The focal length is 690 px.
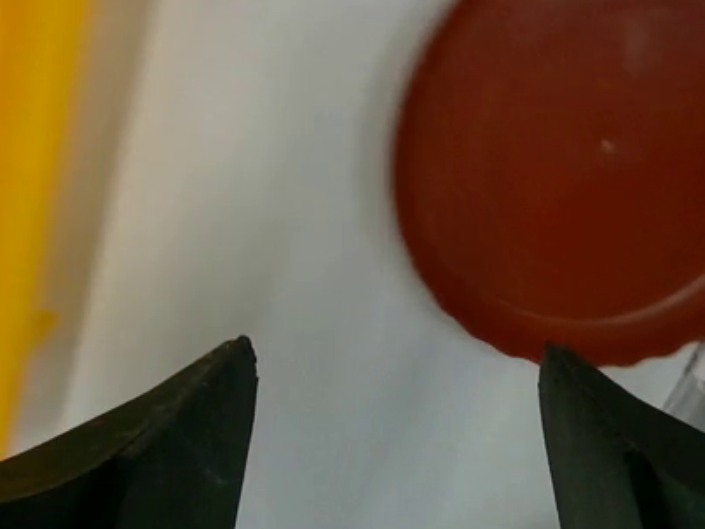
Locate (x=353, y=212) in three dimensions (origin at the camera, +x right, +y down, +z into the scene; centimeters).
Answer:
(0.1, -1.9, 25.7)

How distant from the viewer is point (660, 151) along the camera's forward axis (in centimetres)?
24.1

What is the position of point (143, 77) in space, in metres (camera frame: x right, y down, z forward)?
(-0.068, -0.062, 0.236)

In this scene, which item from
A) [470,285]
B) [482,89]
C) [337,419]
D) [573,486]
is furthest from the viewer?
[337,419]

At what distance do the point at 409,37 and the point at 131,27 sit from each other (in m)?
0.090

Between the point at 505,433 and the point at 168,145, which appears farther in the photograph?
the point at 505,433

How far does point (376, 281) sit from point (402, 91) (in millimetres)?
74

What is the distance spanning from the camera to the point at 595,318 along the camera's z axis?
0.889 feet

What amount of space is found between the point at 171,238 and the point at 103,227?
0.024 metres

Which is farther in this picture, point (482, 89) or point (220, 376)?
point (482, 89)

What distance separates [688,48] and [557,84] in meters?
0.047

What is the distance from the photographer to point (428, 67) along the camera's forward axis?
0.754ft

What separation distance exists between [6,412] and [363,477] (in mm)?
148

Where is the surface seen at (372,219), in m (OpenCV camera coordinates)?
(0.008, -0.017, 0.257)

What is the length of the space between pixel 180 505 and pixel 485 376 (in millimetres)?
201

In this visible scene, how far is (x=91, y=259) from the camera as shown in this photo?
0.264 m

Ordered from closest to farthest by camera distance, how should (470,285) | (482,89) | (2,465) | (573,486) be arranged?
(2,465), (573,486), (482,89), (470,285)

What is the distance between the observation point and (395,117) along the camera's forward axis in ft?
0.790

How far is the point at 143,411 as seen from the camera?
10.6 centimetres

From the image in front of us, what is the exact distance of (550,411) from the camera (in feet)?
0.431

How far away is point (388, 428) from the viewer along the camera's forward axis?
29.9 centimetres

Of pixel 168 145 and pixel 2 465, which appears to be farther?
pixel 168 145

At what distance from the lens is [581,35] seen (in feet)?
0.734
